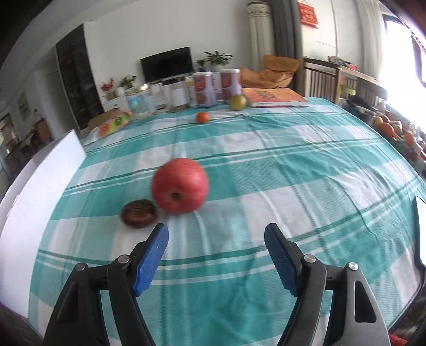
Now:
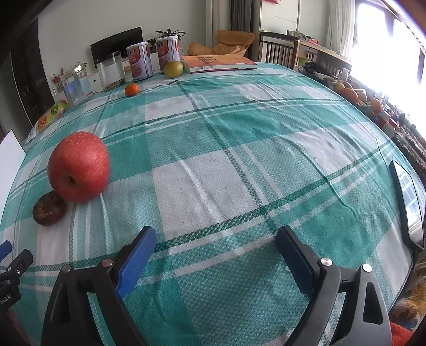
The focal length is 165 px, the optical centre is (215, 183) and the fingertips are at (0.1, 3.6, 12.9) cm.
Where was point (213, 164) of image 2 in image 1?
[284, 196]
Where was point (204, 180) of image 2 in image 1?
[279, 207]
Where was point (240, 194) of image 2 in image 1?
[303, 220]
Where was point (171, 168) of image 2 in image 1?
[255, 196]
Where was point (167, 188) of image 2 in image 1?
[253, 211]
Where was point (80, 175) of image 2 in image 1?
[190, 193]
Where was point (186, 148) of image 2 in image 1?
[263, 182]
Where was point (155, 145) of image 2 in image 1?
[238, 176]
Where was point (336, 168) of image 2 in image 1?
[368, 204]
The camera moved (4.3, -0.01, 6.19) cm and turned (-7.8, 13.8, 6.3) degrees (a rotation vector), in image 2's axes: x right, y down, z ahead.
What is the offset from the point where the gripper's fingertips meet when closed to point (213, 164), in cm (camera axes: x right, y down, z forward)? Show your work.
In image 1: (284, 196)
Lens distortion: too large to triangulate
Estimated depth ≈ 15.9 cm
Right of the camera = (x - centre x) × depth / focal length = (213 - 215) × 15.9 / 165 = -0.2 cm
Down from the camera = (y - centre y) × depth / focal length = (164 - 183) × 15.9 / 165 = -1.8 cm
Offset = (right, down, depth) - fingertips = (-0.2, -1.8, 15.9) - (0.1, 3.6, 12.9) = (-0.3, -5.4, 3.0) cm
Is that point where the fingertips would close? no
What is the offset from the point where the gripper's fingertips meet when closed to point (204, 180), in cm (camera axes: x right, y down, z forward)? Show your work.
In image 1: (279, 207)
Lens distortion: too large to triangulate
Estimated depth ≈ 14.7 cm
Right of the camera = (x - centre x) × depth / focal length = (204 - 215) × 14.7 / 165 = -1.0 cm
Down from the camera = (y - centre y) × depth / focal length = (180 - 183) × 14.7 / 165 = -0.3 cm
Offset = (right, down, depth) - fingertips = (-1.0, -0.3, 14.7) - (0.1, 3.6, 12.9) = (-1.1, -3.9, 1.8) cm
Is that point where the fingertips would close? no
